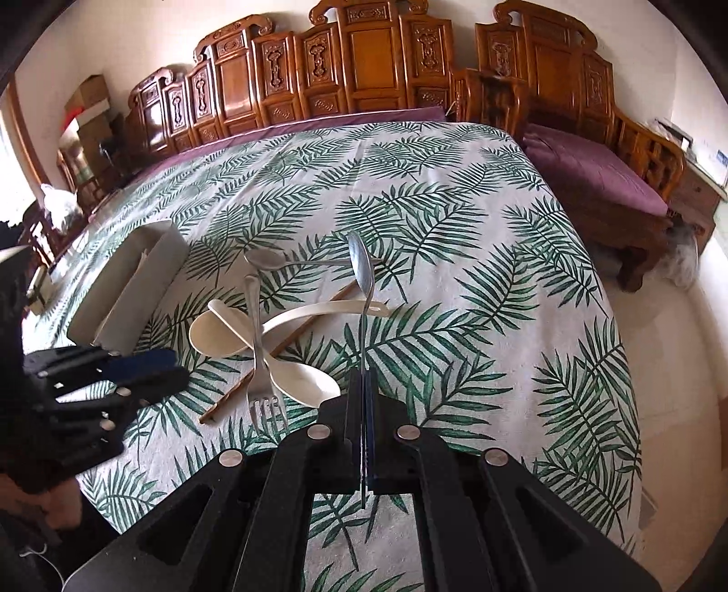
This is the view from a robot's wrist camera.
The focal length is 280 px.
please estimate depth for the spot at column 285, row 170
Answer in a sentence.

The depth of the spot at column 285, row 170 is 440 mm.

Of the two, the spot at column 222, row 131 and the spot at column 290, row 233, which is closest to the camera? Answer in a sentence.

In the depth comparison of the spot at column 222, row 131 and the spot at column 290, row 233, the closer one is the spot at column 290, row 233.

depth of the spot at column 283, row 297
Answer in a sentence.

The z-distance from the camera to the spot at column 283, row 297 is 259 mm.

How far back from the lens is the spot at column 240, row 94? Answer in a sentence.

The camera sees the spot at column 240, row 94 at a depth of 1017 mm.

How far are the spot at column 285, row 170 and the spot at column 185, row 364 from each other? Answer in a sentence.

The spot at column 285, row 170 and the spot at column 185, row 364 are 366 mm apart.

What's the depth of the spot at column 585, row 315 in this frame? Answer in a sentence.

The camera is separated from the spot at column 585, row 315 by 201 mm.

What is the depth value of the spot at column 185, row 364? Answer in a sentence.

The camera's distance to the spot at column 185, row 364 comes out to 225 mm.

